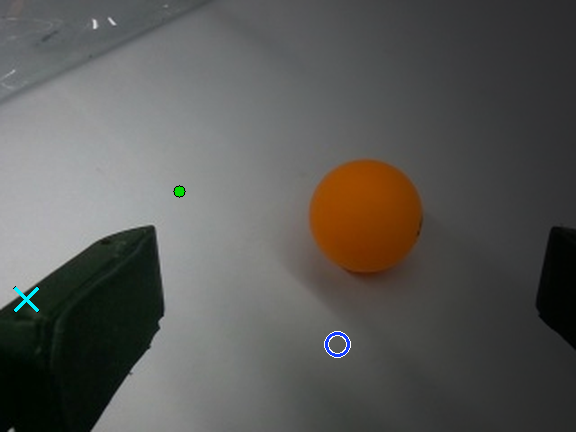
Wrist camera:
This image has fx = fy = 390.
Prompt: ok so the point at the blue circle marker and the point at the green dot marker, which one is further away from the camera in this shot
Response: the point at the green dot marker

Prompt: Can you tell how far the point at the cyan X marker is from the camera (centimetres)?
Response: around 6.2 cm

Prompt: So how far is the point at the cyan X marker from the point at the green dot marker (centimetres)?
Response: around 11.3 cm

